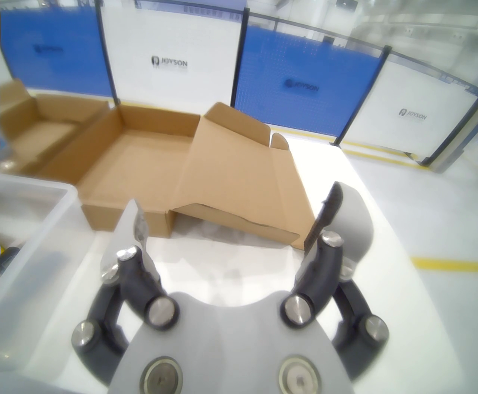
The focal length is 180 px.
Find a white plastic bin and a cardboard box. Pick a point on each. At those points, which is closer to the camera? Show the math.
White plastic bin: at (52, 222), depth ≈ 18.0 cm
Cardboard box: at (214, 167), depth ≈ 34.2 cm
Depths: 18.0 < 34.2
Closer to the camera: white plastic bin
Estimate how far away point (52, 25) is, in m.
1.712
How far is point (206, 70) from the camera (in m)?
1.984
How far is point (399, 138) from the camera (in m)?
2.455
